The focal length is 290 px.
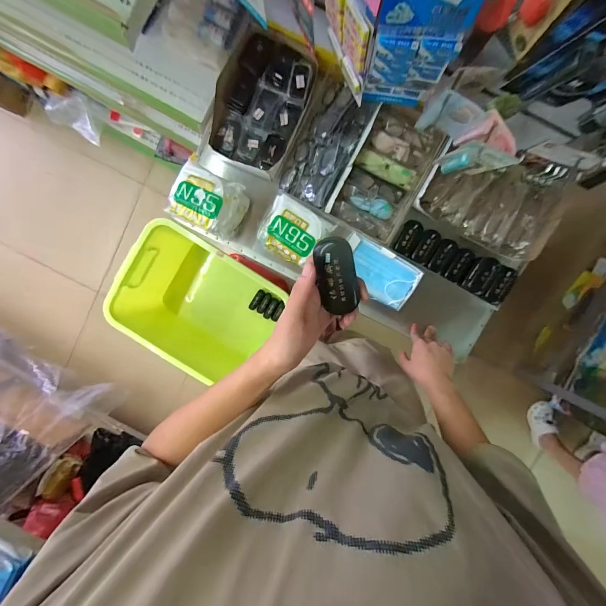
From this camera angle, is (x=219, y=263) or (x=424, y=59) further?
(x=219, y=263)

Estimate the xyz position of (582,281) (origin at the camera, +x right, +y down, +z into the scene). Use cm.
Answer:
(130.5, -9.8, 137.4)

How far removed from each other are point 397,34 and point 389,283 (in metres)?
0.42

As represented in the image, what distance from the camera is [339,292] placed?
32.2 cm

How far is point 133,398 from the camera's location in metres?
1.48

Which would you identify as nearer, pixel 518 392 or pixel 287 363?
pixel 287 363

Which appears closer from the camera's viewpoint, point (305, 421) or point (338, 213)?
point (305, 421)

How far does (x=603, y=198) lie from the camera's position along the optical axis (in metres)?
1.43

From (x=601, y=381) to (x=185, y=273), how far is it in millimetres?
1799

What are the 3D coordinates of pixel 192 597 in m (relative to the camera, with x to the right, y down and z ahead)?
(-0.071, 0.189, 0.189)

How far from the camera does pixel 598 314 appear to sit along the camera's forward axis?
1282 millimetres

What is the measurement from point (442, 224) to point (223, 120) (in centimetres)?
56.2

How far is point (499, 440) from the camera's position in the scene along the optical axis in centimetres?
183.5

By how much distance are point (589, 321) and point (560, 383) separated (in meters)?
0.30

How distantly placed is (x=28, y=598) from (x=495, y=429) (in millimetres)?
2244

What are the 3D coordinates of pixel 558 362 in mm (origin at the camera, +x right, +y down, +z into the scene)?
(1186, 275, 1367)

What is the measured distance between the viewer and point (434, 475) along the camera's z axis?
0.973 ft

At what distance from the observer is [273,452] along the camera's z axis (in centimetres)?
30.0

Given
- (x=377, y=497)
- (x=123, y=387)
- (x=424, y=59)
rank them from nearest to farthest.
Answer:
(x=377, y=497) < (x=424, y=59) < (x=123, y=387)

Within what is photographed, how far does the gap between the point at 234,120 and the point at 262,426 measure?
665mm

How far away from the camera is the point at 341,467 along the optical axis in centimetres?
29.5

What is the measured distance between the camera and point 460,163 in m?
0.50

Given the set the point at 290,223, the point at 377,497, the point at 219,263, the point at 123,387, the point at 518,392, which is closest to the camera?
the point at 377,497
